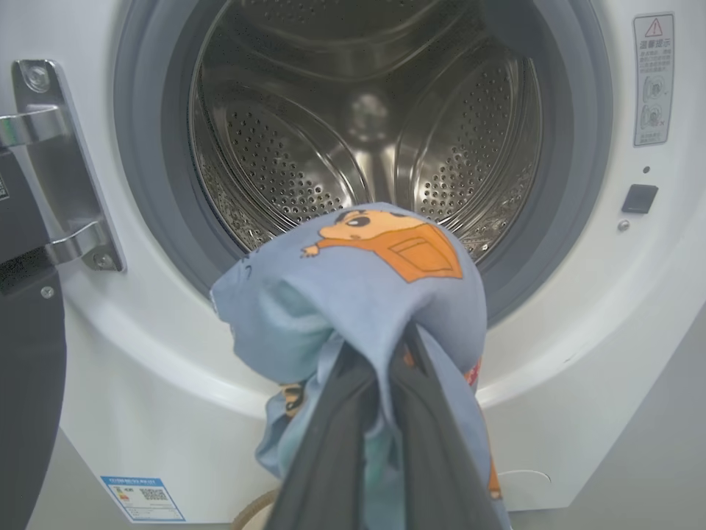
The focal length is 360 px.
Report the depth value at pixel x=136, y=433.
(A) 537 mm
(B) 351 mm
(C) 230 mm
(B)

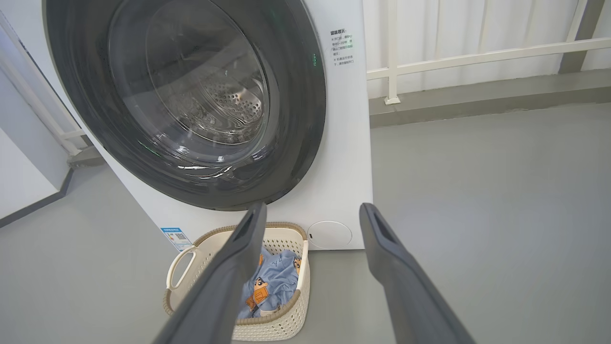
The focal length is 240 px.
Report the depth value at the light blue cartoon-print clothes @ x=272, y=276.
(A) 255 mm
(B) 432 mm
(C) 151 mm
(B)

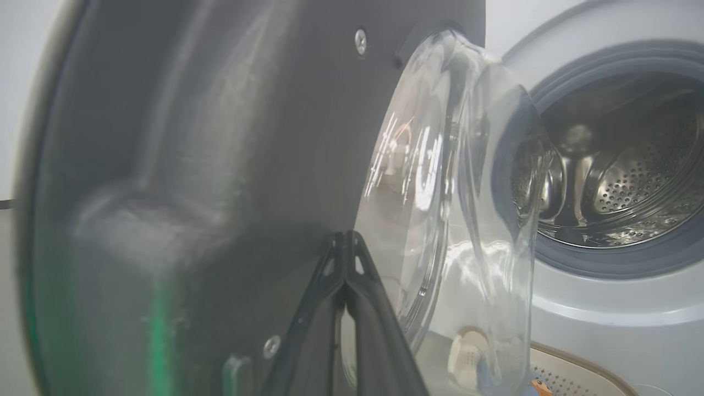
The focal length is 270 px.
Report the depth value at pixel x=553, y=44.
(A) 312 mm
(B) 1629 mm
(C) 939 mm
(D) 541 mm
(A)

